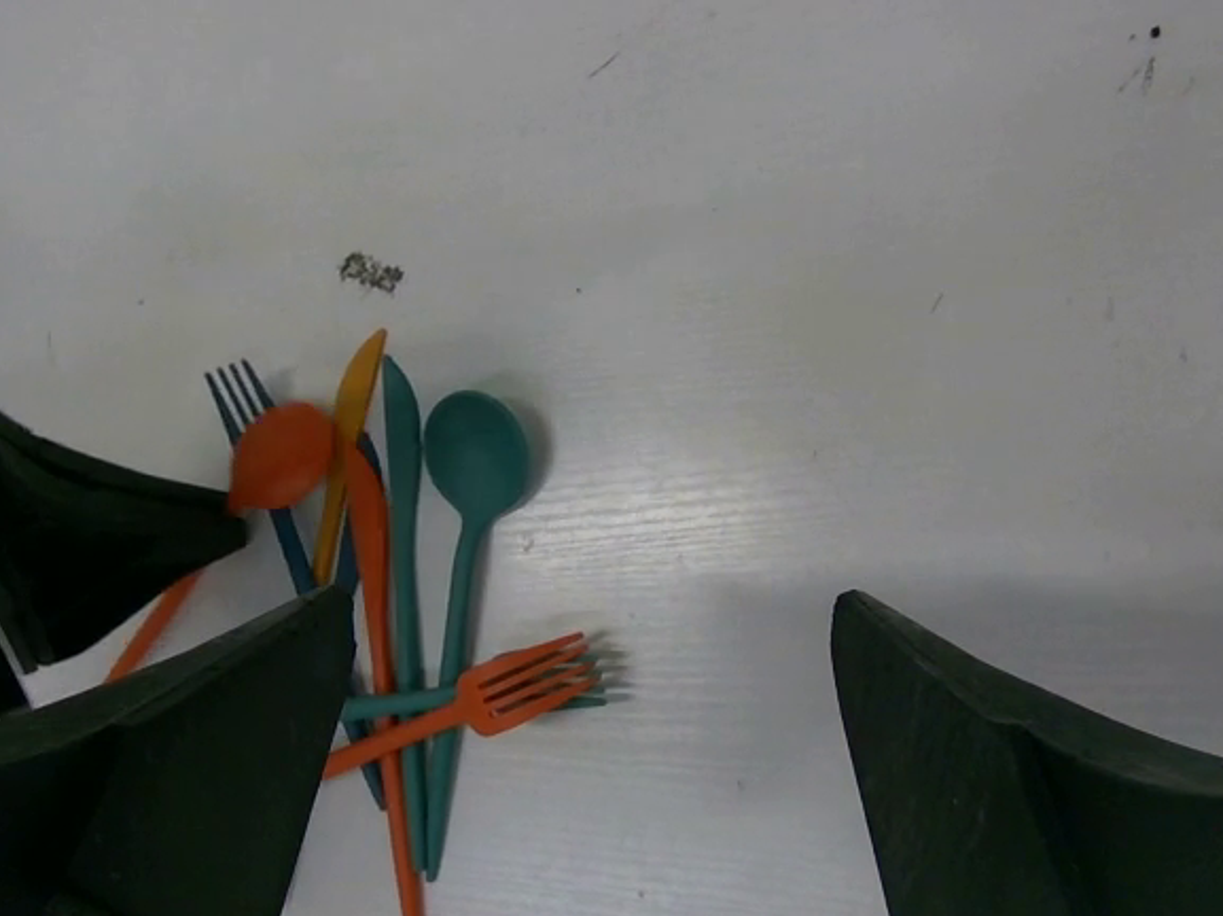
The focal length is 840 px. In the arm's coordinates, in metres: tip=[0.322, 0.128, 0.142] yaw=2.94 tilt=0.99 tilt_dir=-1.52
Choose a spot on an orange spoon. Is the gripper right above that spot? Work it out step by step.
Orange spoon: at (285, 454)
Going straight down, the gripper lands at: (747, 588)
Error right in the image: about -0.163 m
Error up in the image: about 0.046 m
Image right, in the arm's axes = (cos(yaw), sin(yaw)) = (cos(2.94), sin(2.94)) = (-0.980, 0.200)
Image up, in the arm's axes = (-sin(yaw), cos(yaw)) = (-0.200, -0.980)
Move = error right * image right + error up * image up = -0.163 * (-0.980, 0.200) + 0.046 * (-0.200, -0.980) = (0.151, -0.078) m
New position = tip + move = (0.322, 0.128) + (0.151, -0.078) = (0.473, 0.050) m
Length of the move = sqrt(0.151^2 + (-0.078)^2) = 0.170 m
Lined up (within 0.02 m)? 0.170 >= 0.02, so no
